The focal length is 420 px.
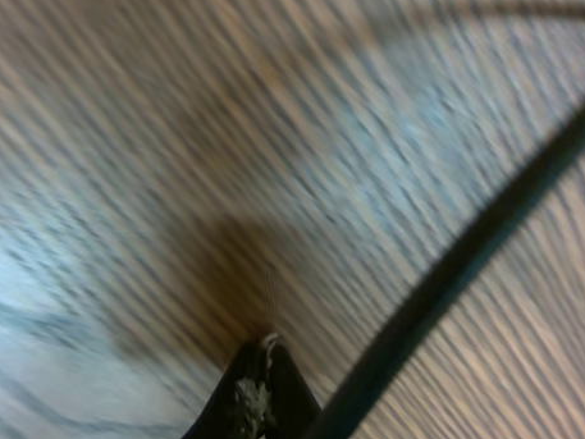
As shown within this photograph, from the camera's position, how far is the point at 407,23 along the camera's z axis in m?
0.080

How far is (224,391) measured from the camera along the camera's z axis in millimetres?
68

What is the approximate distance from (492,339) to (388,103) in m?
0.064

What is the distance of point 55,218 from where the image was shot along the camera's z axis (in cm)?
8.0

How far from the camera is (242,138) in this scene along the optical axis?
3.20 inches

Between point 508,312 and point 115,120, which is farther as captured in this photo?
point 508,312

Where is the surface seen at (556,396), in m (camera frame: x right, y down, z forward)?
(0.069, 0.046, 0.112)

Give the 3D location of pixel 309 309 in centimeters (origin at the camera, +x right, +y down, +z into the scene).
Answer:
(0.4, 2.0, 9.5)

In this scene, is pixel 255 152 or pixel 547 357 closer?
pixel 255 152

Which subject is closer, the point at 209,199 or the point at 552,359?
the point at 209,199

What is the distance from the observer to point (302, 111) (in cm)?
8.2

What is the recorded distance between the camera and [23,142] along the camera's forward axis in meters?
0.075

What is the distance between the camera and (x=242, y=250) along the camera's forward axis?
0.289 feet

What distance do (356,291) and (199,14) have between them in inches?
2.58

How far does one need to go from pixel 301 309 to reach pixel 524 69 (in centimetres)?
6.8

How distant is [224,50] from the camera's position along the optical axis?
7.6cm

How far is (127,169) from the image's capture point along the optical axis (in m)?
0.080

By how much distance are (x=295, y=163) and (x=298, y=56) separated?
0.020m

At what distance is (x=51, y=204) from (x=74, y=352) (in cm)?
3.4

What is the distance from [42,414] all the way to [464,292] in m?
0.102

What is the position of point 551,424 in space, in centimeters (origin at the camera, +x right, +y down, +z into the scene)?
(6.9, 5.5, 11.5)
